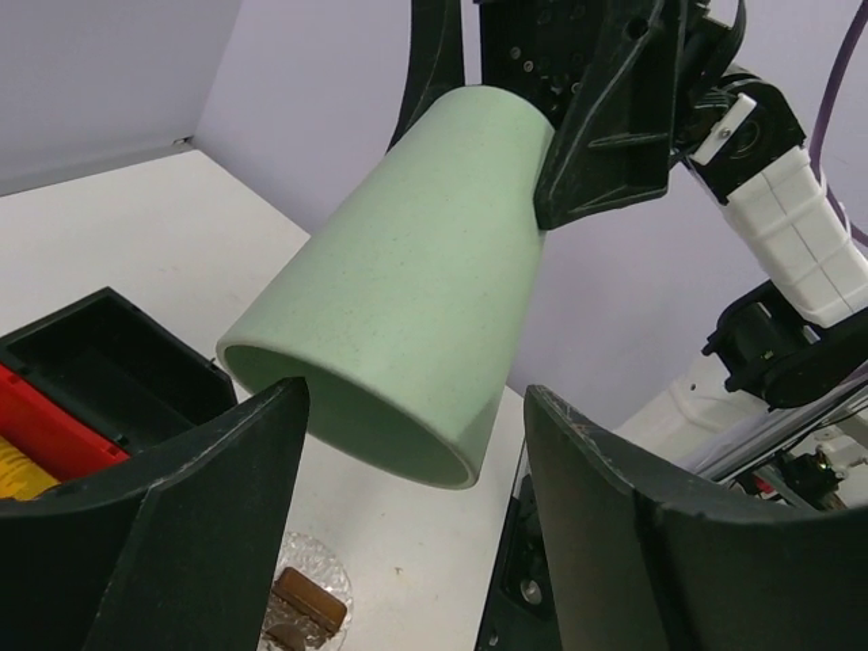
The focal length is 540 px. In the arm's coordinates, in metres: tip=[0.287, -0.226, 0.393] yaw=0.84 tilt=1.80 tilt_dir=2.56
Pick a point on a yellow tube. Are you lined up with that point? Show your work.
Yellow tube: pixel (25, 480)
Spot straight below the gripper: (413, 392)
Error right in the image ≈ -0.137 m
Error up in the image ≈ 0.130 m (as if seen from straight overhead; perspective puts the point's pixel below the landing spot)
Image right, in the arm's axes = (cos(yaw), sin(yaw)) = (cos(0.84), sin(0.84)) = (0.667, 0.745)
Image up, in the arm's axes = (-sin(yaw), cos(yaw)) = (-0.745, 0.667)
Move = error right · image right + error up · image up = -0.137 · (0.667, 0.745) + 0.130 · (-0.745, 0.667) = (-0.188, -0.015) m
Goal = tip + move = (0.287, -0.226) + (-0.188, -0.015) = (0.099, -0.241) m
Distance to move = √((-0.188)² + (-0.015)²) = 0.189 m
Lined up (within 0.02 m)? 0.189 ≥ 0.02, so no
